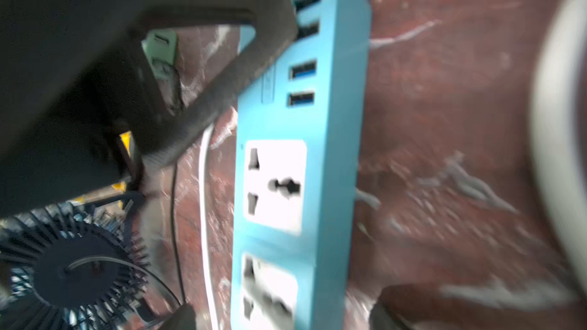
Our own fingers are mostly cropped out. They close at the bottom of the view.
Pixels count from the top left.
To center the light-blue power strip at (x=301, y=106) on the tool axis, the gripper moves 6 mm right and 78 mm up.
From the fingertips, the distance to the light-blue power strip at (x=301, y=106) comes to 81 mm.
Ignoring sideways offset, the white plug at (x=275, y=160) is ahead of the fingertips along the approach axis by 21 mm.
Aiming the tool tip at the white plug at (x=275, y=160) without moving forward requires 3 mm left and 59 mm up.
